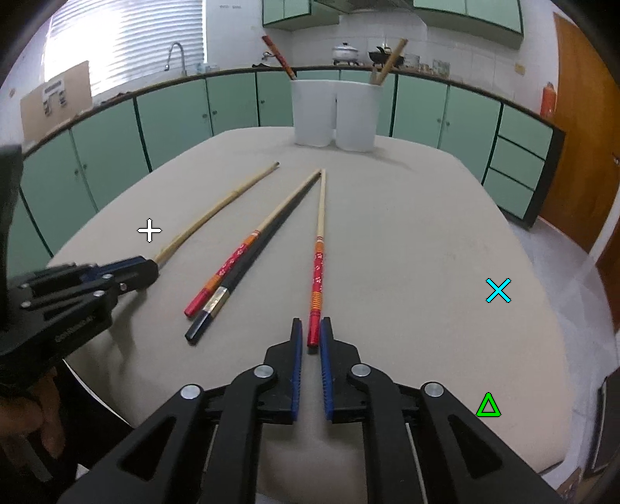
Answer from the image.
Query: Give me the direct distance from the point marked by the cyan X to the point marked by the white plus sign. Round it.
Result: 13 in
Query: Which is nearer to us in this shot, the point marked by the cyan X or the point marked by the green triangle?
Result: The point marked by the green triangle
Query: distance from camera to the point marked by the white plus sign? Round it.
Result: 8 in
